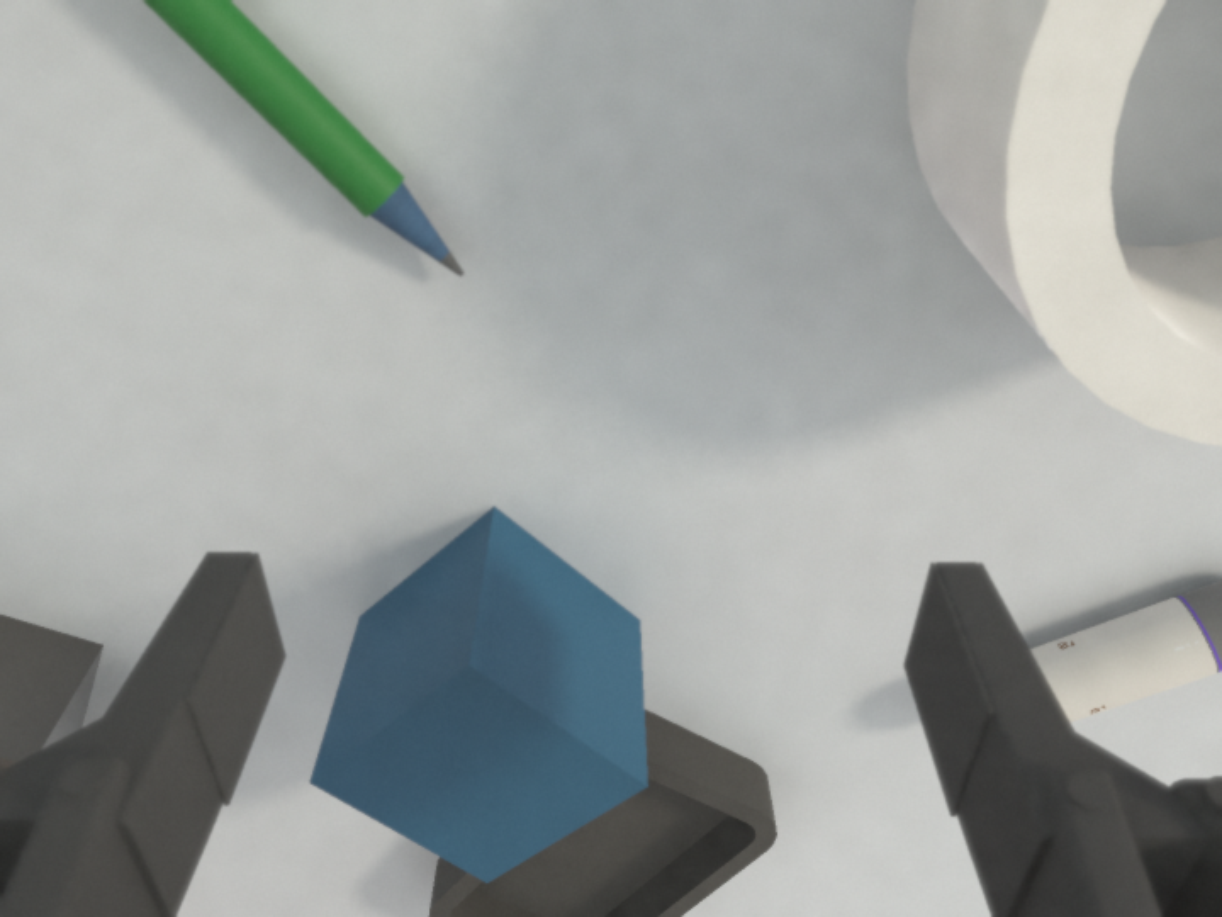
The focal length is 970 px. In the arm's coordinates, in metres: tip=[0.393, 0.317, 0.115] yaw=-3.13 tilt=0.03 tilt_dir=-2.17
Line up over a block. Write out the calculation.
Block: at (489, 703)
Spot straight below the gripper: (596, 404)
Error right in the image ≈ -0.019 m
Error up in the image ≈ -0.036 m
Image right, in the arm's axes = (cos(yaw), sin(yaw)) = (cos(-3.13), sin(-3.13)) = (-1.000, -0.012)
Image up, in the arm's axes = (-sin(yaw), cos(yaw)) = (0.012, -1.000)
Move = error right × image right + error up × image up = -0.019 × (-1.000, -0.012) + (-0.036) × (0.012, -1.000) = (0.019, 0.036) m
Target = tip + move = (0.393, 0.317) + (0.019, 0.036) = (0.412, 0.353) m
Distance to move = √(0.019² + 0.036²) = 0.041 m
Already lined up (within 0.02 m)? 0.041 ≥ 0.02, so no
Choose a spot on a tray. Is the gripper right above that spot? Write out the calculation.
Tray: at (637, 843)
Spot straight below the gripper: (596, 404)
Error right in the image ≈ 0.011 m
Error up in the image ≈ -0.142 m
Image right, in the arm's axes = (cos(yaw), sin(yaw)) = (cos(-3.13), sin(-3.13)) = (-1.000, -0.012)
Image up, in the arm's axes = (-sin(yaw), cos(yaw)) = (0.012, -1.000)
Move = error right × image right + error up × image up = 0.011 × (-1.000, -0.012) + (-0.142) × (0.012, -1.000) = (-0.013, 0.142) m
Target = tip + move = (0.393, 0.317) + (-0.013, 0.142) = (0.380, 0.459) m
Distance to move = √((-0.013)² + 0.142²) = 0.143 m
Lined up (within 0.02 m)? 0.143 ≥ 0.02, so no
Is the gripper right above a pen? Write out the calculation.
Pen: at (302, 116)
Spot straight below the gripper: (596, 404)
Error right in the image ≈ -0.047 m
Error up in the image ≈ 0.059 m
Image right, in the arm's axes = (cos(yaw), sin(yaw)) = (cos(-3.13), sin(-3.13)) = (-1.000, -0.012)
Image up, in the arm's axes = (-sin(yaw), cos(yaw)) = (0.012, -1.000)
Move = error right × image right + error up × image up = -0.047 × (-1.000, -0.012) + 0.059 × (0.012, -1.000) = (0.048, -0.058) m
Target = tip + move = (0.393, 0.317) + (0.048, -0.058) = (0.441, 0.259) m
Distance to move = √(0.048² + (-0.058)²) = 0.075 m
Lined up (within 0.02 m)? 0.075 ≥ 0.02, so no
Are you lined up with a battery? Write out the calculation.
Battery: at (1136, 654)
Spot straight below the gripper: (596, 404)
Error right in the image ≈ 0.120 m
Error up in the image ≈ -0.055 m
Image right, in the arm's axes = (cos(yaw), sin(yaw)) = (cos(-3.13), sin(-3.13)) = (-1.000, -0.012)
Image up, in the arm's axes = (-sin(yaw), cos(yaw)) = (0.012, -1.000)
Move = error right × image right + error up × image up = 0.120 × (-1.000, -0.012) + (-0.055) × (0.012, -1.000) = (-0.121, 0.054) m
Target = tip + move = (0.393, 0.317) + (-0.121, 0.054) = (0.272, 0.371) m
Distance to move = √((-0.121)² + 0.054²) = 0.133 m
Lined up (within 0.02 m)? 0.133 ≥ 0.02, so no
